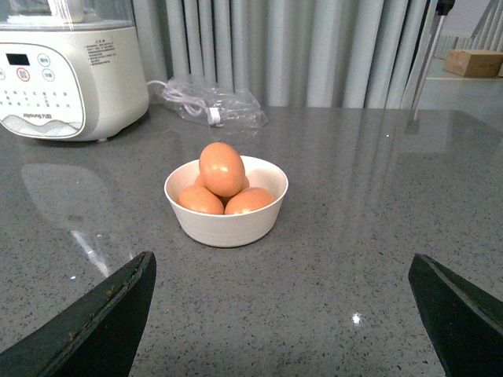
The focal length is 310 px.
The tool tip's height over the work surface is 125 millimetres.
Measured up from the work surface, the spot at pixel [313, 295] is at 0 millimetres.
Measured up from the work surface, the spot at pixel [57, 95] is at 88 millimetres.
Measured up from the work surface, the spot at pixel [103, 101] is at 72 millimetres.
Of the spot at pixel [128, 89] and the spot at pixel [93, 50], the spot at pixel [93, 50] is higher.
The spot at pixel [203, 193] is 45 millimetres above the work surface.
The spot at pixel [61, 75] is 115 millimetres above the work surface.
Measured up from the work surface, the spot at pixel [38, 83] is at 104 millimetres.
